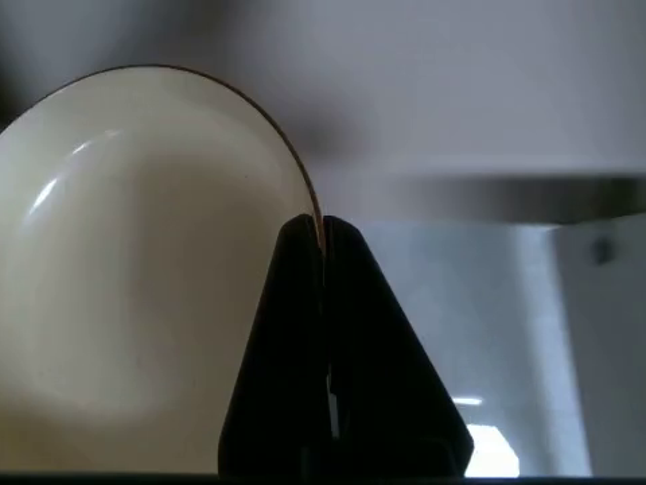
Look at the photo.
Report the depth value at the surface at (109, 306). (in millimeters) 160 millimetres from the camera.
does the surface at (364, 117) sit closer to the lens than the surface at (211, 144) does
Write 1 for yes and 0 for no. 0
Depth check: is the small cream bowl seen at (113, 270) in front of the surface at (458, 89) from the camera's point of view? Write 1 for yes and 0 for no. 1
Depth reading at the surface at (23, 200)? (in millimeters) Roughly 157 millimetres.
